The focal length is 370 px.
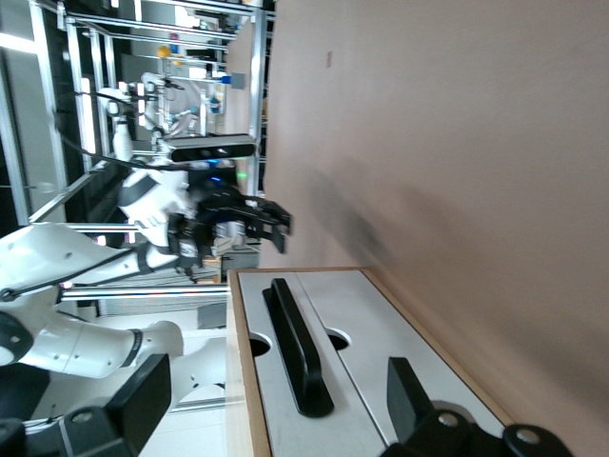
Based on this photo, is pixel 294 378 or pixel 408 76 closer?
pixel 294 378

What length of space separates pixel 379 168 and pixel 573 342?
1.068 feet

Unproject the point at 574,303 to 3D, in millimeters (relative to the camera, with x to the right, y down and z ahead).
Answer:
(179, 49, 244)

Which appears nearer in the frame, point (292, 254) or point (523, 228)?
point (523, 228)

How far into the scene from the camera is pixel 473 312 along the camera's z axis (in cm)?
33.7

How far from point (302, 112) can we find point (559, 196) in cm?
74.0

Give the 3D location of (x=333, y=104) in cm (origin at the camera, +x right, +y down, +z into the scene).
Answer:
(5.0, -23.7, 69.3)

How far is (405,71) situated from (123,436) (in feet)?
1.497

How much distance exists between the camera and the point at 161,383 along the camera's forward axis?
0.463 feet

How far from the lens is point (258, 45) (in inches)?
70.60

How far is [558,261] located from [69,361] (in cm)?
86.2

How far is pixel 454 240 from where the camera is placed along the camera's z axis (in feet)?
1.192

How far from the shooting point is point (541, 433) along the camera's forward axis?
0.314 ft

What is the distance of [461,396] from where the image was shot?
0.996 feet

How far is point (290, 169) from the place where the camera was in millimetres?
1037

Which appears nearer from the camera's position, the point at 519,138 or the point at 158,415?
the point at 158,415

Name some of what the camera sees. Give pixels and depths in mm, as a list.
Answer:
- handle [295,347]: 317 mm

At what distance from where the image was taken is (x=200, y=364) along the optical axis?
2.917 feet
